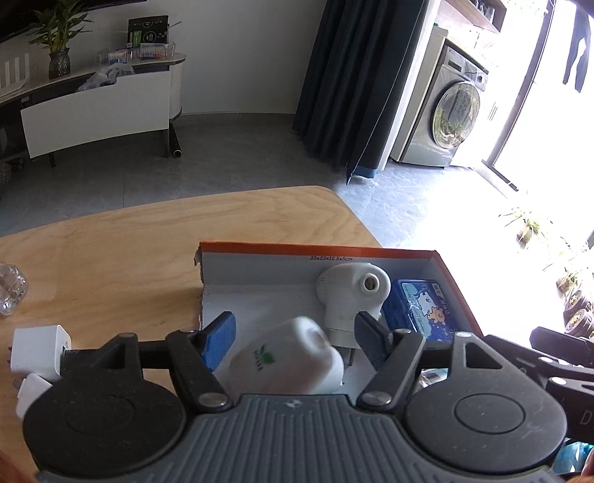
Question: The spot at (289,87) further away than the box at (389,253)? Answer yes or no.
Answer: yes

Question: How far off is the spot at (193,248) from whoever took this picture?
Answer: That's 254 millimetres.

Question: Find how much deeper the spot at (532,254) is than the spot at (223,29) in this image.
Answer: The spot at (532,254) sits 355 millimetres further back.

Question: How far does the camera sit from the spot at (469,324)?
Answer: About 203 millimetres.

